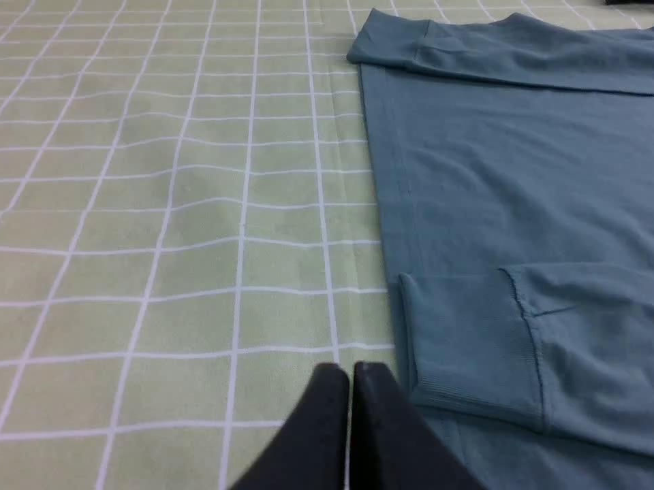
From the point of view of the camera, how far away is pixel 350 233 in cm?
35.8

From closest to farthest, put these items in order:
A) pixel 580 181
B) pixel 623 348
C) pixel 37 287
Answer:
pixel 623 348 → pixel 37 287 → pixel 580 181

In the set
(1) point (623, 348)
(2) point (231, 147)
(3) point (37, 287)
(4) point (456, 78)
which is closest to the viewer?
(1) point (623, 348)

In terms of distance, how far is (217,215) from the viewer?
0.370m

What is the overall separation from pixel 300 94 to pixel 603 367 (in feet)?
1.045

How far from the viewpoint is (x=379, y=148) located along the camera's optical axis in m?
0.433

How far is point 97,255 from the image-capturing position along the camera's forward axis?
1.125ft

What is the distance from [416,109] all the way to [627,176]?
0.160m

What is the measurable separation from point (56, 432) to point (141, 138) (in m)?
0.243

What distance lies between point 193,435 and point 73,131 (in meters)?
0.284

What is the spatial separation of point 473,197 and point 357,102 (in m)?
0.148

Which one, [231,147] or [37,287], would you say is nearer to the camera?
[37,287]

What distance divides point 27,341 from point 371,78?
341 millimetres

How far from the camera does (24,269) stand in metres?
0.334

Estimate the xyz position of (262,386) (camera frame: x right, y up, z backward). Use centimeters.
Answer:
(-2.9, -6.3, -27.3)

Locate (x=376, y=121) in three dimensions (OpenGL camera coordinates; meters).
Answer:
(0.037, 0.093, -0.463)

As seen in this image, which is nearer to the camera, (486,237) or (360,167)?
(486,237)

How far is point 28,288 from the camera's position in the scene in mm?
322

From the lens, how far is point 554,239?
1.163 ft

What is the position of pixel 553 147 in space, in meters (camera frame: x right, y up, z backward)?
(0.160, 0.069, -0.433)

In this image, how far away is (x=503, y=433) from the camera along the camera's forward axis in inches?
10.05

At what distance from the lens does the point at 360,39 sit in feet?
1.840
